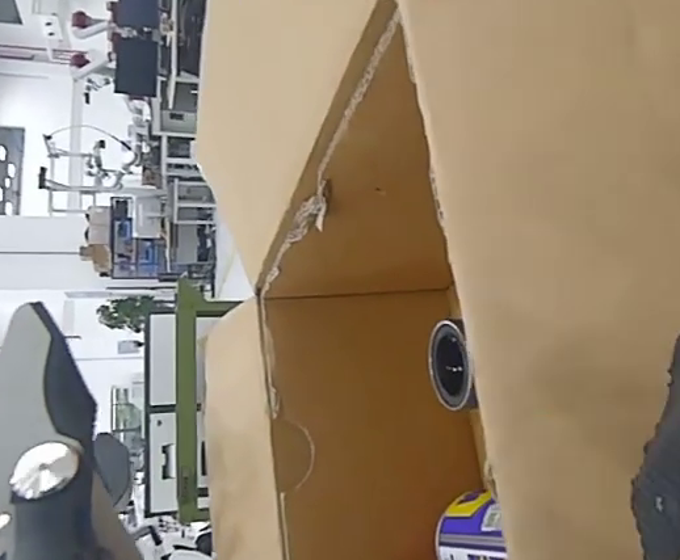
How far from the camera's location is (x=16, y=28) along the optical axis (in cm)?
638.3

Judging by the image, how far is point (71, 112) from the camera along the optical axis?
6.372 m

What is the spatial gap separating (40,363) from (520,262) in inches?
4.32

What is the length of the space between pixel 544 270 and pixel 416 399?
0.364 meters

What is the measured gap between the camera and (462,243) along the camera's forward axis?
169mm

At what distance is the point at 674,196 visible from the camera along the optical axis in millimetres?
134

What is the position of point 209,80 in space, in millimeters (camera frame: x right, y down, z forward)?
(-84, -124, 396)

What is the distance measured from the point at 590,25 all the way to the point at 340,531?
0.412 m

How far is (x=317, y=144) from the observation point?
267mm

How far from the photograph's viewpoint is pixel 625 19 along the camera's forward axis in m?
0.144

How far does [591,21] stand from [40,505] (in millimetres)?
153

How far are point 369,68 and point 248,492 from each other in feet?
1.252

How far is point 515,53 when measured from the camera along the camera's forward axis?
16.2cm

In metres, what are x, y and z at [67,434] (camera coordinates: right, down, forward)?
(-0.041, 0.023, 0.096)

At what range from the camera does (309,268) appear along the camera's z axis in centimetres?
42.0

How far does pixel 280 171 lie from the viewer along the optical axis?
1.056ft

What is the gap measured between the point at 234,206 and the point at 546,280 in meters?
0.312

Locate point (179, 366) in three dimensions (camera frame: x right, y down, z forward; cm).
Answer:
(-48.6, 26.1, 189.5)
